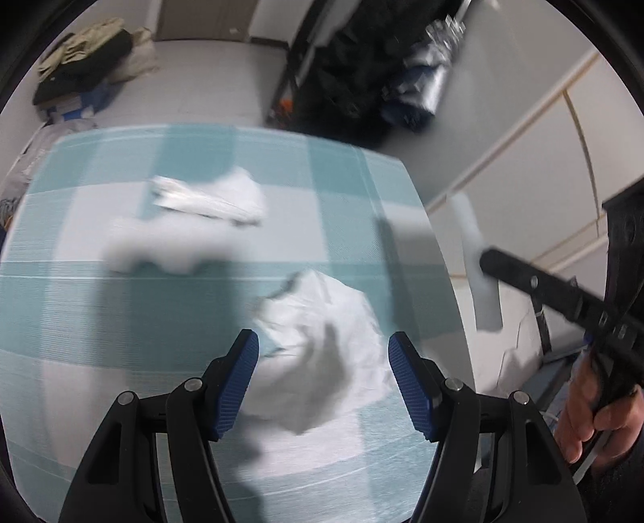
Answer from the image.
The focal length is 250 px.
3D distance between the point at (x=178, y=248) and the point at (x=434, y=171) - 33 cm
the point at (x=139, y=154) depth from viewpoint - 16 cm
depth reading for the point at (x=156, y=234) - 13 cm
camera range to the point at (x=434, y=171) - 31 cm
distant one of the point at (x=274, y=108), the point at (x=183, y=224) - the point at (x=274, y=108)
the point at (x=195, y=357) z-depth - 13 cm
